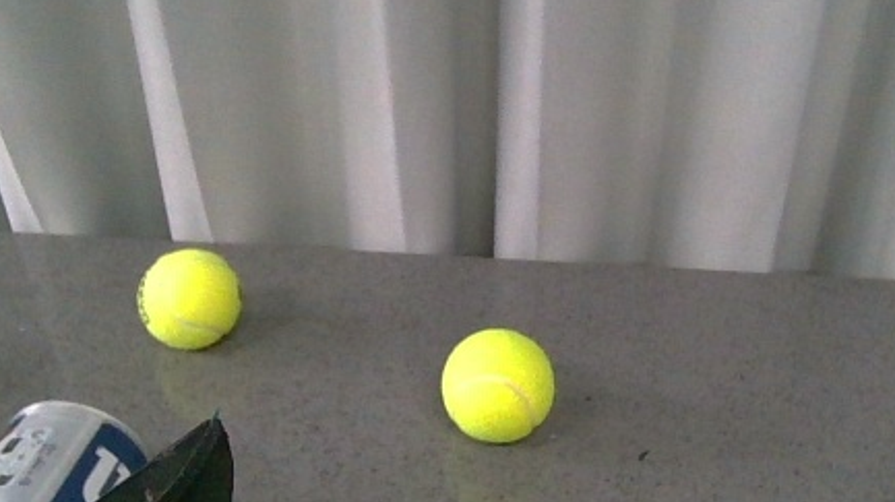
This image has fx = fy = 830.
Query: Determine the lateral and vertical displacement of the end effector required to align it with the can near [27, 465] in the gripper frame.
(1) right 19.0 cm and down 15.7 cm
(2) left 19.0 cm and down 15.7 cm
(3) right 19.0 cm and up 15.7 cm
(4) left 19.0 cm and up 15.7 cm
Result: (2)
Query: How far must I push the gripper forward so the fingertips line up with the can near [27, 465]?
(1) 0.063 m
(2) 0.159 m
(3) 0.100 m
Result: (2)
